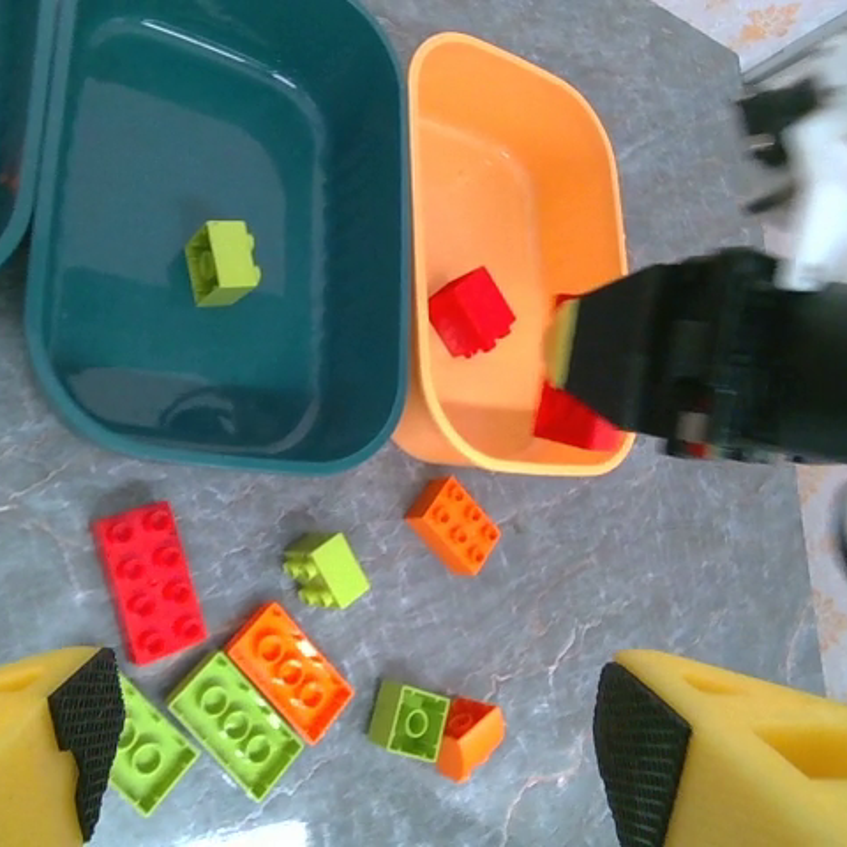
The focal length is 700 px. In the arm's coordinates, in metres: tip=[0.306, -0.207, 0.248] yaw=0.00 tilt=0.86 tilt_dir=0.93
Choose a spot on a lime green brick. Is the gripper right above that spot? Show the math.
Lime green brick: at (412, 715)
Spot straight below the gripper: (41, 606)
Gap right in the picture ~ 0.178 m
Gap up in the picture ~ -0.060 m
Picture right, in the arm's axes = (cos(yaw), sin(yaw)) = (cos(0.00), sin(0.00)) = (1.000, 0.000)
Picture up, in the arm's axes = (-sin(yaw), cos(yaw)) = (0.000, 1.000)
Move = gap right * picture right + gap up * picture up = 0.178 * (1.000, 0.000) + (-0.060) * (0.000, 1.000) = (0.178, -0.060) m
Goal = tip + move = (0.306, -0.207) + (0.178, -0.060) = (0.484, -0.267) m
Distance to move = sqrt(0.178**2 + (-0.060)**2) = 0.188 m
Lined up (within 0.02 m)? 0.188 >= 0.02, so no
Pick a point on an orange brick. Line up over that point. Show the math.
Orange brick: at (277, 657)
Spot straight below the gripper: (41, 606)
Gap right in the picture ~ 0.103 m
Gap up in the picture ~ -0.026 m
Picture right, in the arm's axes = (cos(yaw), sin(yaw)) = (cos(0.00), sin(0.00)) = (1.000, 0.000)
Picture up, in the arm's axes = (-sin(yaw), cos(yaw)) = (0.000, 1.000)
Move = gap right * picture right + gap up * picture up = 0.103 * (1.000, 0.000) + (-0.026) * (0.000, 1.000) = (0.103, -0.026) m
Goal = tip + move = (0.306, -0.207) + (0.103, -0.026) = (0.409, -0.233) m
Distance to move = sqrt(0.103**2 + (-0.026)**2) = 0.106 m
Lined up to begin with (within 0.02 m)? 0.106 >= 0.02, so no
